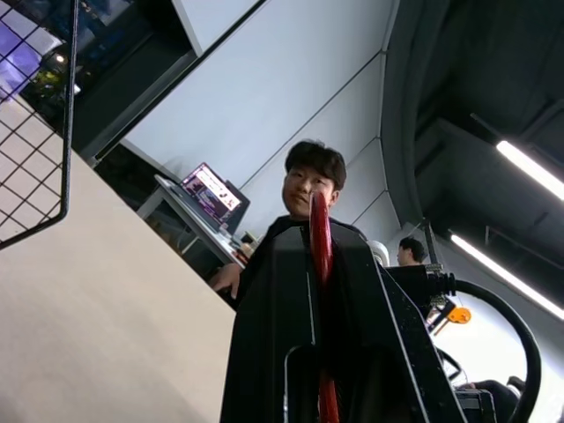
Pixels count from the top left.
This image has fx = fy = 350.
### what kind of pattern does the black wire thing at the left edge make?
a criss-cross grid

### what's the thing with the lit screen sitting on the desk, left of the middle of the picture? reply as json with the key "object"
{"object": "laptop"}

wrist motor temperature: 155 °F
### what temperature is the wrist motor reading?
155 °F

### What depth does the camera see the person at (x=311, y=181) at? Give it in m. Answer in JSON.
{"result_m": 1.100}

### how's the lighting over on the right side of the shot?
bright white strip lights stand out against a dark ceiling there.

